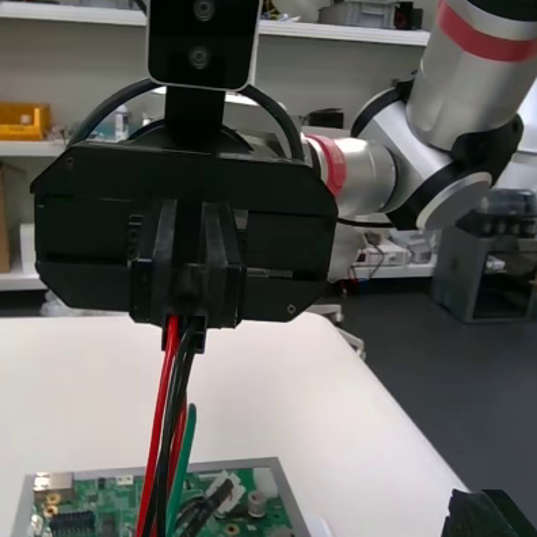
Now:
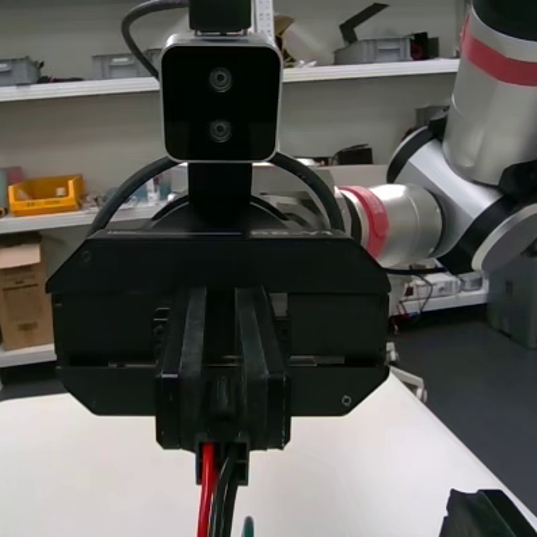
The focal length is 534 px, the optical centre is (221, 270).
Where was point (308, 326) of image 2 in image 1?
[262, 242]
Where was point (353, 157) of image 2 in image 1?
[324, 120]
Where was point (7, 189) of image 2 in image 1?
out of view
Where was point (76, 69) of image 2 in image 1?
out of view
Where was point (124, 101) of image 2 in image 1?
[99, 32]
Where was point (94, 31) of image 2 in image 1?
out of view
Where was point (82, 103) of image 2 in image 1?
[55, 29]
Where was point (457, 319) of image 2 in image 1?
[404, 290]
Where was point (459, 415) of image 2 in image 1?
[393, 378]
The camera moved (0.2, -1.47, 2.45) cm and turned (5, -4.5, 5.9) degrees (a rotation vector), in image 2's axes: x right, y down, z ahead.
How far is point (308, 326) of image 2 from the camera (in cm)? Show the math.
In image 1: (262, 242)
Lens distortion: small
Corrected for the turn = (262, 242) rotated by (-5, 4.5, -5.9) degrees = (304, 282)
Parallax in y = 282 - 326 = -44 px
Pixels from centre = 282 - 270 = 12 px
Depth = (focal length * move down - pixels from centre * move ahead) / parallax = (534 * (-1.47) - 12 * 2.45) / (-44) = (-784.98 - 29.4) / (-44) = -814.38 / (-44) = 18.5 cm
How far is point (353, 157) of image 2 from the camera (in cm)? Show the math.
In image 1: (324, 120)
Lens distortion: small
Corrected for the turn = (324, 120) rotated by (-5, 4.5, -5.9) degrees = (352, 155)
Parallax in y = 155 - 157 = -2 px, too small to triangulate
Estimated depth ~ 339.9 cm
